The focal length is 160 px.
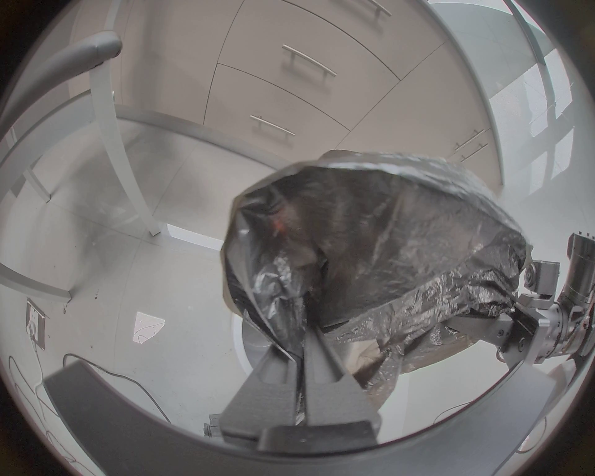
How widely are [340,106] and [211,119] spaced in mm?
429

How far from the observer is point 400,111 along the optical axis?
35.4 cm

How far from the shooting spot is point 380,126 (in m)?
0.42

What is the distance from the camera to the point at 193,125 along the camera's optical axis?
0.46 metres

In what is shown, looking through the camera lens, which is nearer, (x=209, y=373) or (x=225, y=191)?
(x=209, y=373)

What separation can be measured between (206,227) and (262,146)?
1.176 feet

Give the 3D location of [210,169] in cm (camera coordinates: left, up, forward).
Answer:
(32.2, 25.4, 51.6)

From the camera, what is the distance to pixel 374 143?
47.8 centimetres

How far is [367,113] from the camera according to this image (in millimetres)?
386

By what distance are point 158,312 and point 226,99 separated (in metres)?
0.63

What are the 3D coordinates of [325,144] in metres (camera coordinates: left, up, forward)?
(-0.098, 0.335, 0.512)

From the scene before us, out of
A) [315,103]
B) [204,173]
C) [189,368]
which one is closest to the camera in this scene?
[189,368]

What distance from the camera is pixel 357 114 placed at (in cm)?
39.6

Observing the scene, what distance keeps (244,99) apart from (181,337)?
2.248 ft

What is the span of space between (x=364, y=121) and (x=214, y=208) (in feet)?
1.84

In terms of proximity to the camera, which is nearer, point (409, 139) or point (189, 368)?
point (189, 368)

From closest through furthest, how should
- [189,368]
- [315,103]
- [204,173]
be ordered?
[189,368] → [315,103] → [204,173]

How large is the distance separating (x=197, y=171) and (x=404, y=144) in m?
0.75

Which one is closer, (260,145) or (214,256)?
(214,256)

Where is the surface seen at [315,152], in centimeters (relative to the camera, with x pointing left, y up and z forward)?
(-6.6, 31.9, 54.7)

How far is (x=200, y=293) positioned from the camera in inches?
14.61

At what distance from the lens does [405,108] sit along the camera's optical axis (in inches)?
13.40

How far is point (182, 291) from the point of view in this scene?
1.145ft
